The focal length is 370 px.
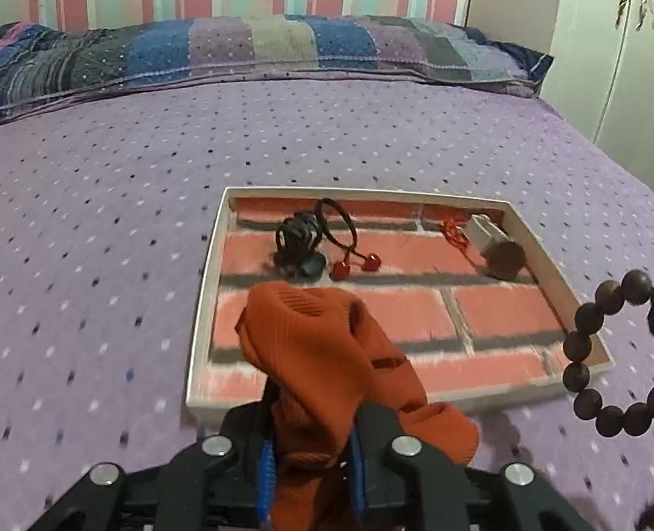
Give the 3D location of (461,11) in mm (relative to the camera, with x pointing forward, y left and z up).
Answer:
(1358, -639, 1184)

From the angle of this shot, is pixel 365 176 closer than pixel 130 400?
No

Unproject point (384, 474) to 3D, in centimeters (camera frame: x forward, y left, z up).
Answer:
(6.8, -1.2, -4.3)

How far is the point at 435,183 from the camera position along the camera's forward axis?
19.18 inches

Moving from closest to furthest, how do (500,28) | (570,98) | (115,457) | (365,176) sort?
1. (115,457)
2. (365,176)
3. (570,98)
4. (500,28)

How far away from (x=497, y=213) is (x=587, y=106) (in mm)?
1214

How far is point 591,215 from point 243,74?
81.5 cm

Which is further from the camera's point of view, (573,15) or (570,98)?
(570,98)

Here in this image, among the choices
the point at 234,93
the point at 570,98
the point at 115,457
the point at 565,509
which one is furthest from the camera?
the point at 570,98

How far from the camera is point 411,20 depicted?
1236 millimetres

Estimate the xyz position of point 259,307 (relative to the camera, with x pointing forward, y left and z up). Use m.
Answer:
(0.084, 0.015, -0.009)

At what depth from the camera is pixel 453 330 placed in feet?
0.98

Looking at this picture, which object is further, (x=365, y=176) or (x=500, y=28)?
(x=500, y=28)

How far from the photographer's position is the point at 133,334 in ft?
0.86

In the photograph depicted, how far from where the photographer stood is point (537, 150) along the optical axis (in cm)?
66.6

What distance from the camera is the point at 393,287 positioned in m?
0.33

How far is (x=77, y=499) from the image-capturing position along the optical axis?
0.05 m

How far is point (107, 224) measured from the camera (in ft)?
1.20

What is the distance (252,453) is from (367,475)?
26 millimetres

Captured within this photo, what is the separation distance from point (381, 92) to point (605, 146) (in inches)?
46.61

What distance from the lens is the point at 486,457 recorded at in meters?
0.21

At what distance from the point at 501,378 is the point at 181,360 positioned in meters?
0.25

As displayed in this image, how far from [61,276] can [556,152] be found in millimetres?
903
